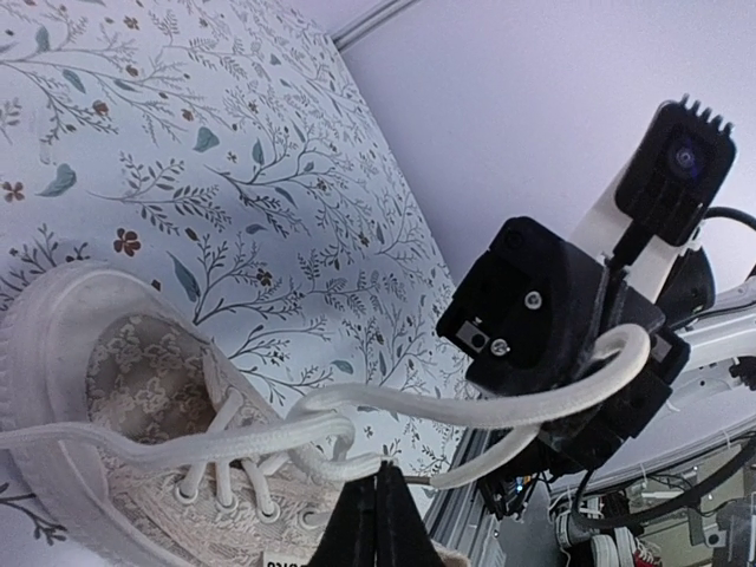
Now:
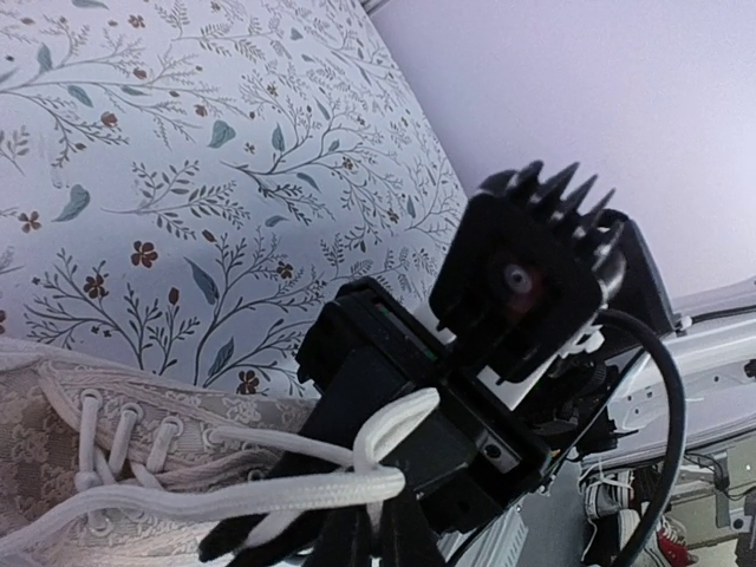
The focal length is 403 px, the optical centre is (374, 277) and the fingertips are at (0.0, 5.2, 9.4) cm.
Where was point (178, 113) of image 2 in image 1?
[166, 114]
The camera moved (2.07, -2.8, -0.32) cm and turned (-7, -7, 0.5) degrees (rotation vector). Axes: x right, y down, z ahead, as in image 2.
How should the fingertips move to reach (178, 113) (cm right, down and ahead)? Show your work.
In image 1: (166, 114)
Lens distortion: noticeable, but triangulation still works here
Without the rotation = (166, 114) rotated by (7, 7, -0.5) degrees = (214, 66)
Shift in y = 66 - 113 = -47 px
Pixels from centre = 66 - 277 = -211 px
Depth = (focal length * move down - pixels from centre * move ahead) / shift = (403 * (-2.8) - (-211) * (-0.32)) / (-47) = (-1128.4 - 67.52) / (-47) = -1195.92 / (-47) = 25.4 cm
Right of the camera: about -14.2 cm
Down from the camera: about -12.0 cm
Offset = (right, down, depth) - fingertips = (-14.2, -12.0, 25.4) - (0.0, 5.2, 9.4) = (-14.2, -17.2, 16.0) cm
Between the fingers? no
